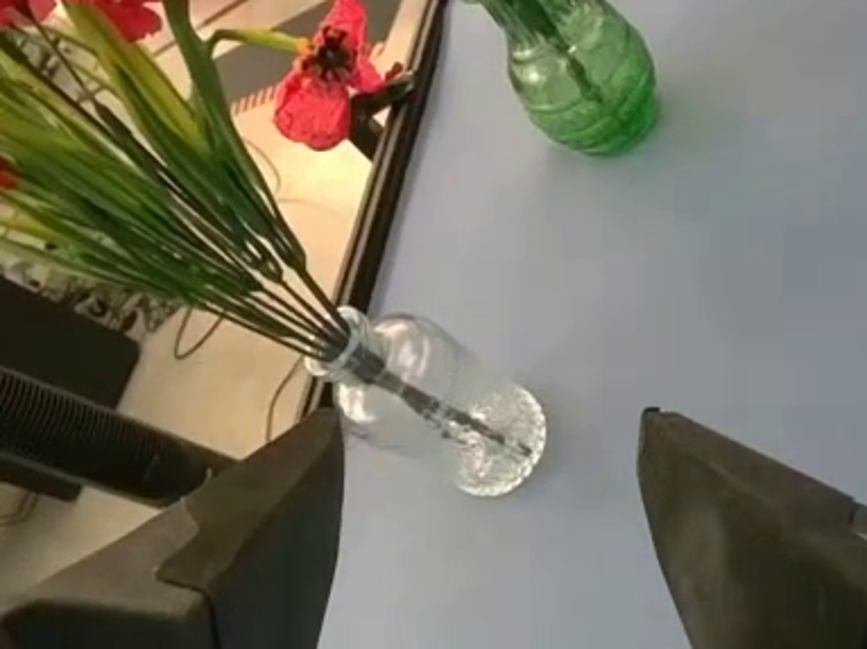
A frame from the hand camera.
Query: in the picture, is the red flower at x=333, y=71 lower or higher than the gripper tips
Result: The red flower at x=333, y=71 is higher in the picture.
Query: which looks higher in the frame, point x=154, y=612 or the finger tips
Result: In the frame, the finger tips appear higher than point x=154, y=612.
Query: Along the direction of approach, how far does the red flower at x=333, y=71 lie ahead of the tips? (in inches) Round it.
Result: Approximately 2 inches.
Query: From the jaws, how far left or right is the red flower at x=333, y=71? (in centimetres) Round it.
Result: 3 centimetres to the left, more or less.
